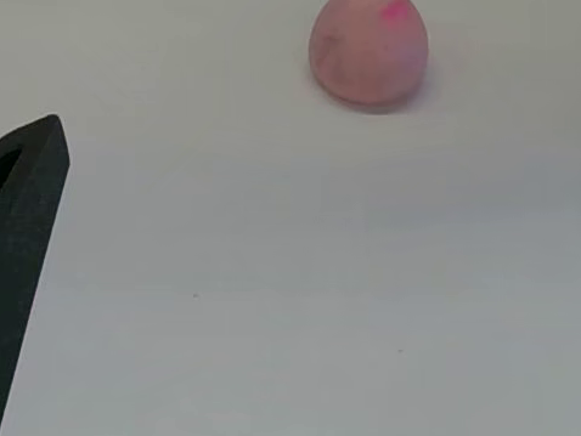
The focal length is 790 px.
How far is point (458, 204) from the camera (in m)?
0.340
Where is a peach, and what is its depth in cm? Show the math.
Position in the image: (368, 45)
Edges: (308, 39), (429, 50)
Span in pixels = √((429 − 308)² + (50 − 39)²) = 121 px
Real span ≈ 6.0 cm
Distance = focal length × real span ÷ span in pixels = 790 × 6.0 ÷ 121 = 39.2 cm
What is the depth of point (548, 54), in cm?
42.2
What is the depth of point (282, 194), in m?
0.346
